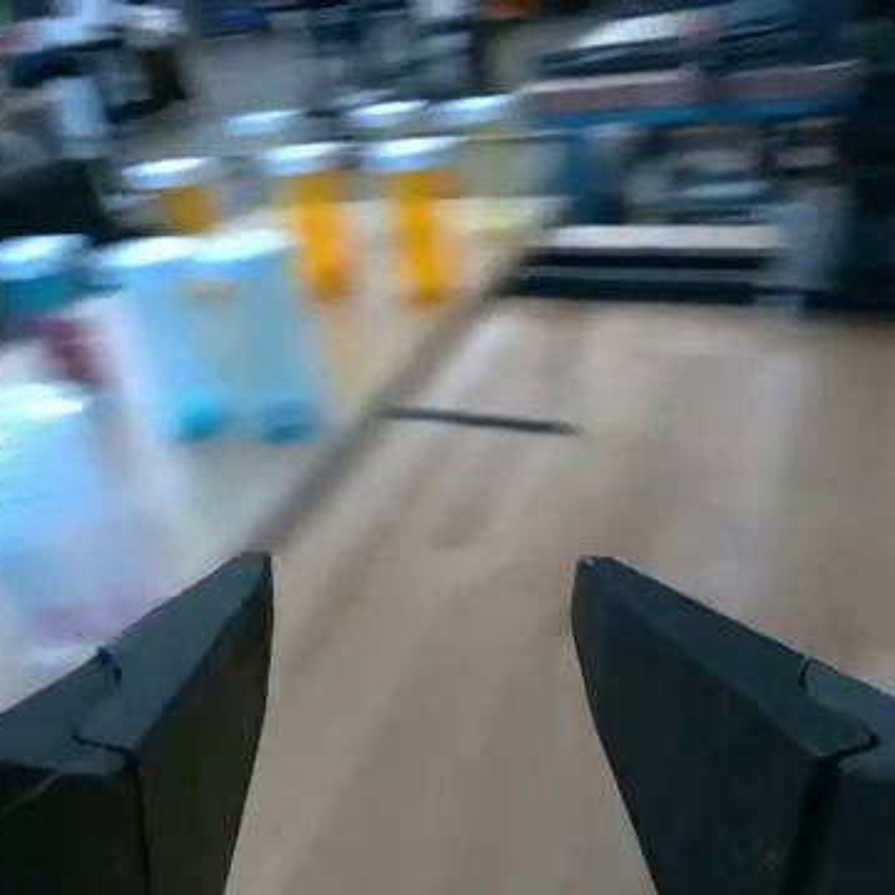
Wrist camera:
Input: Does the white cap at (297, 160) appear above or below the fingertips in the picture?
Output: Above
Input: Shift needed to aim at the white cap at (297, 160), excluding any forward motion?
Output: Left by 3.9 cm / up by 5.6 cm
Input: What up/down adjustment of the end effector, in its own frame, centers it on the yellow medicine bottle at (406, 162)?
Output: Up by 5.5 cm
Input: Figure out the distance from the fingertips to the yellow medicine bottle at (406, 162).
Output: Approx. 23.4 cm
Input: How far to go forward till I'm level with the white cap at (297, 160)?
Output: Approx. 24.8 cm
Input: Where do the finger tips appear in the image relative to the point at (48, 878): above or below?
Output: Above
